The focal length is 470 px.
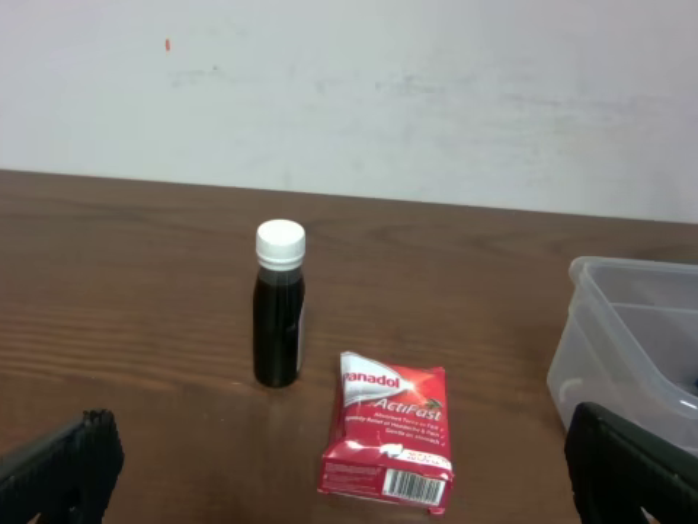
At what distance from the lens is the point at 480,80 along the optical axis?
530mm

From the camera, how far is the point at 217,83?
528 mm

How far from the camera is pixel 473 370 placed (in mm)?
358

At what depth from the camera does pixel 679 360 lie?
0.340 m

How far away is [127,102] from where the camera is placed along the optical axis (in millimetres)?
537

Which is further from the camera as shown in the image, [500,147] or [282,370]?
[500,147]

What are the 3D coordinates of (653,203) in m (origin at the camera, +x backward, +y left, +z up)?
(-0.611, -0.388, 0.075)

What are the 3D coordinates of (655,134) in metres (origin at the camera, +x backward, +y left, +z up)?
(-0.564, -0.360, 0.150)

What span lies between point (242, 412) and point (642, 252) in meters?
0.488

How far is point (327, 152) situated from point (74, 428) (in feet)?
1.700

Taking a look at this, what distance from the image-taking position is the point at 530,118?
1.813ft

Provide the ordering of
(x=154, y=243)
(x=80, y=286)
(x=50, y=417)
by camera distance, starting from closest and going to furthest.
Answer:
(x=50, y=417), (x=80, y=286), (x=154, y=243)

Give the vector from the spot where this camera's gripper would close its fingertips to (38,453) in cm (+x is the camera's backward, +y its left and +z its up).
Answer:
(2.4, 4.4, 0.4)

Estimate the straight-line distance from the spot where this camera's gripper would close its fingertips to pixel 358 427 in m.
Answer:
0.173

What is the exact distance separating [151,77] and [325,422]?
0.433 m

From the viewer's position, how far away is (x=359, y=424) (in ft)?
0.853

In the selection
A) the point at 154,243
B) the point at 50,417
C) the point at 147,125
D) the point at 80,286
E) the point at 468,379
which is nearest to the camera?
the point at 50,417

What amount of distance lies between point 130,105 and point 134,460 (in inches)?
16.67

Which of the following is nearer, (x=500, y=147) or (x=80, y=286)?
(x=80, y=286)

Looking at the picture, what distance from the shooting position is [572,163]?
582 mm

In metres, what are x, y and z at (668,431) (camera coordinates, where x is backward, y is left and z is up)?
(-0.218, -0.145, -0.077)

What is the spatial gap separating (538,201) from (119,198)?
517mm

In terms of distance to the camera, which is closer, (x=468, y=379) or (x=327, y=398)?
(x=327, y=398)

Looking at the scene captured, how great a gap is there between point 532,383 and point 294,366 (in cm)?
17.7

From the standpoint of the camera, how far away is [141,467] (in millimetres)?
262

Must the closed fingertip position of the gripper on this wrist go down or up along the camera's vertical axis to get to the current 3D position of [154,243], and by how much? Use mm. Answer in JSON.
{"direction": "up", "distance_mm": 52}

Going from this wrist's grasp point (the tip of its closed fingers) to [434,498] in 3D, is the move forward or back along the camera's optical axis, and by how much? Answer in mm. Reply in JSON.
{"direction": "forward", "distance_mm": 159}
